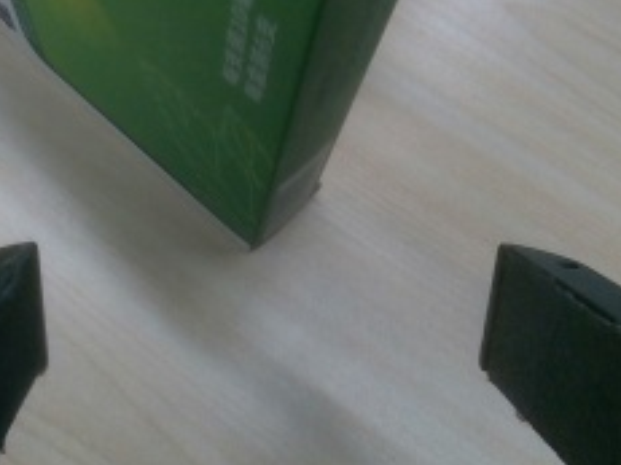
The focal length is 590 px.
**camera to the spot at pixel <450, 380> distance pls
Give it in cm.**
Its depth is about 15.9 cm.

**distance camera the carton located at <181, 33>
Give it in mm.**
About 104 mm from the camera.

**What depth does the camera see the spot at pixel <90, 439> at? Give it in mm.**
Approximately 132 mm.

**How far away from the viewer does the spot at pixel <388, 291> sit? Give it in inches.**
6.5 in or so.

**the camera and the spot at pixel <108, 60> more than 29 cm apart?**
No

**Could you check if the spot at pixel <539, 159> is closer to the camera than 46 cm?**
Yes

